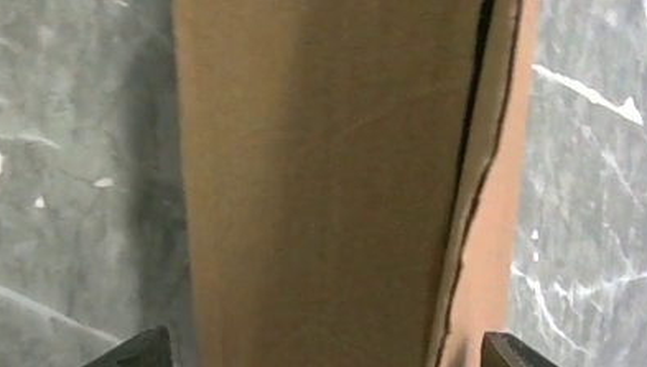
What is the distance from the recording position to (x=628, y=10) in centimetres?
34.4

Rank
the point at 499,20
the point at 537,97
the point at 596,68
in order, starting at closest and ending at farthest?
the point at 499,20, the point at 537,97, the point at 596,68

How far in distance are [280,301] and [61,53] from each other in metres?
0.094

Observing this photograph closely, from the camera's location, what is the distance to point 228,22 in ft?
0.435

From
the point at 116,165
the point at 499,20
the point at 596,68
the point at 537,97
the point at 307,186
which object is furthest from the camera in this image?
the point at 596,68

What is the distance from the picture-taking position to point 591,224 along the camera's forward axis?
1.134 feet

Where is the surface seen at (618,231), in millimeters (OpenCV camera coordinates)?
(153, 25, 363)

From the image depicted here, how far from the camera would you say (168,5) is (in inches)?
7.97

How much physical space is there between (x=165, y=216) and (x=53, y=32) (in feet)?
0.185

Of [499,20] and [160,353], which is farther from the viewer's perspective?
[160,353]

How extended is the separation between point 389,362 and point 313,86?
5.2 centimetres

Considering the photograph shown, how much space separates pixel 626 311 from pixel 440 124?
0.305 metres

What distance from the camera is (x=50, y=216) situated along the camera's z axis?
0.187 meters

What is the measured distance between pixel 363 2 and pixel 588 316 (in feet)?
0.923

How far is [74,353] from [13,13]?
3.46 inches

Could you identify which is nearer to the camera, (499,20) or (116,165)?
(499,20)

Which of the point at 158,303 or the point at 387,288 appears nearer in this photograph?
the point at 387,288

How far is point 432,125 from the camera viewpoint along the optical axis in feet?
0.403

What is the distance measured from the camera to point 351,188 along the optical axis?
13.1 centimetres

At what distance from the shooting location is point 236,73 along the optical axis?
0.441ft

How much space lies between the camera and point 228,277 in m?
0.139

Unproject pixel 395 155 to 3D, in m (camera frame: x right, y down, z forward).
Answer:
(0.013, -0.005, 0.127)

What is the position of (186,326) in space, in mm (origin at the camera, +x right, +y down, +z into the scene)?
(-41, 43, 214)
